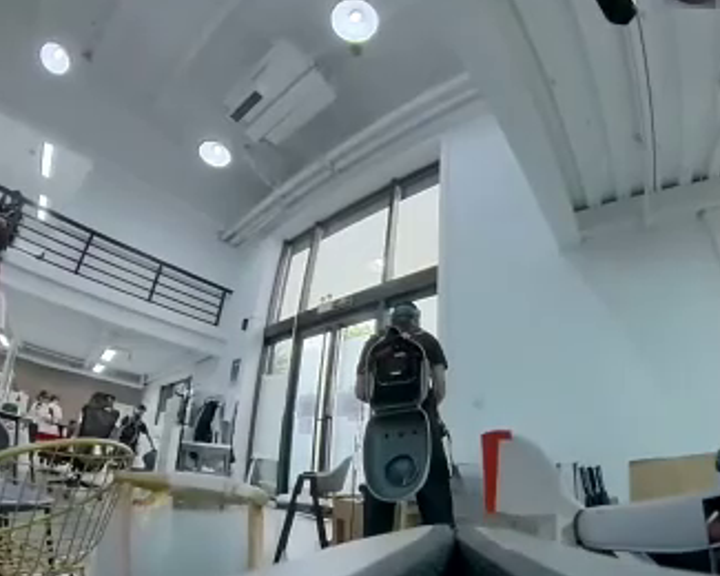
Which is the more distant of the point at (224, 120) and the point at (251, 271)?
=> the point at (251, 271)
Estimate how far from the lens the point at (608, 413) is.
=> about 162 cm
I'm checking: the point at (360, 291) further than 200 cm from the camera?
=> yes
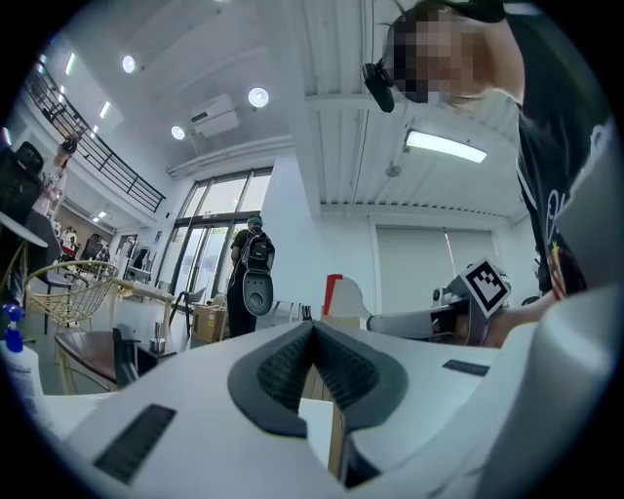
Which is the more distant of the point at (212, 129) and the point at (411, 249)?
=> the point at (212, 129)
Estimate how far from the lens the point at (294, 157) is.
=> about 371 cm
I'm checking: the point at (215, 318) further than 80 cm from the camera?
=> yes
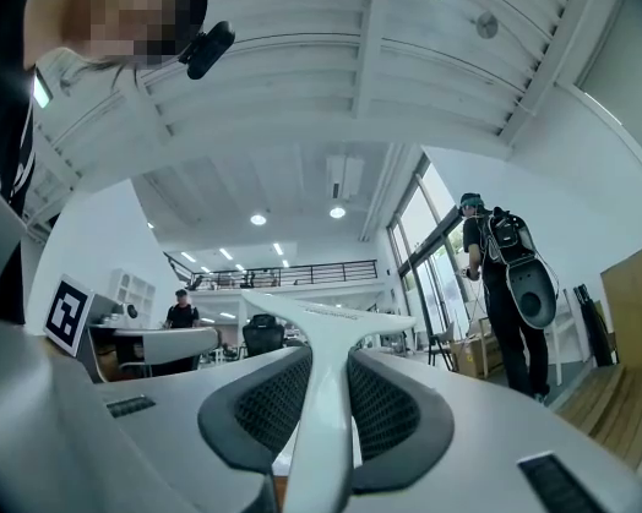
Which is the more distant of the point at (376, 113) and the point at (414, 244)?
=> the point at (414, 244)
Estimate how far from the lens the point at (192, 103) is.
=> about 120 cm
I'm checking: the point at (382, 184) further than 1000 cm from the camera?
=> no
